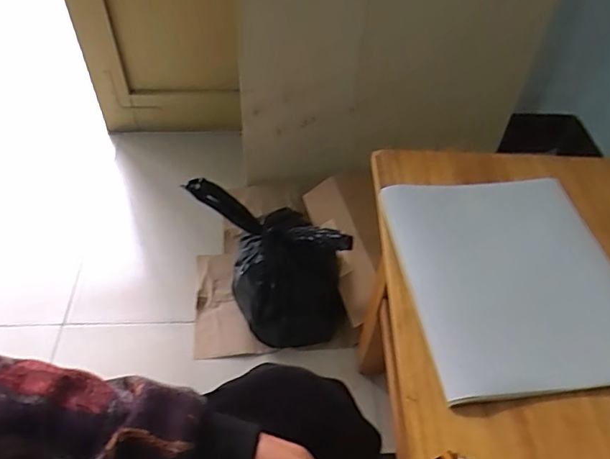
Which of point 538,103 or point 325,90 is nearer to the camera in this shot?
point 325,90

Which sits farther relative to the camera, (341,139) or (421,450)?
(341,139)

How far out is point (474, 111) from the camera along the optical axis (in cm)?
112.7

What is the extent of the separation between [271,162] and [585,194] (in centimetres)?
72.0

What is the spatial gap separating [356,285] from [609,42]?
996 millimetres

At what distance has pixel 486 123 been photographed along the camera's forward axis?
44.63 inches

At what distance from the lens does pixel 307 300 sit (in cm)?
89.6

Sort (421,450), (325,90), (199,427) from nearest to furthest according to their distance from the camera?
(199,427)
(421,450)
(325,90)

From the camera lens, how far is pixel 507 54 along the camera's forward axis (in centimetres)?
105.3

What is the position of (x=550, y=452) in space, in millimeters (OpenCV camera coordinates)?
(194, 177, 392)

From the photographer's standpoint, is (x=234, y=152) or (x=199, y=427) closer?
(x=199, y=427)

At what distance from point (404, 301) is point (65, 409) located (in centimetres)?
30.2

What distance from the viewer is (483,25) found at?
1.019m

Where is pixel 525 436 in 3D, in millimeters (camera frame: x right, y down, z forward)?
(178, 167, 400)

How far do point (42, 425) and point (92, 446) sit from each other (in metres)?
0.034

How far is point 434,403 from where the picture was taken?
41.7cm

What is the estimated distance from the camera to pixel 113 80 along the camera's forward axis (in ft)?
3.779

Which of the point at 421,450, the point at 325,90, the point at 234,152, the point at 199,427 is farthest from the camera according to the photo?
the point at 234,152

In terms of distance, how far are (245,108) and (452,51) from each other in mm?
463

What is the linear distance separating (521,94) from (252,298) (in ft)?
2.485

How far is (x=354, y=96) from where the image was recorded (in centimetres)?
109.3

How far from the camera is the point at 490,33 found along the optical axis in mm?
1033

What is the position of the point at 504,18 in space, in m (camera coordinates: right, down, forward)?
(0.405, -0.429, 1.008)
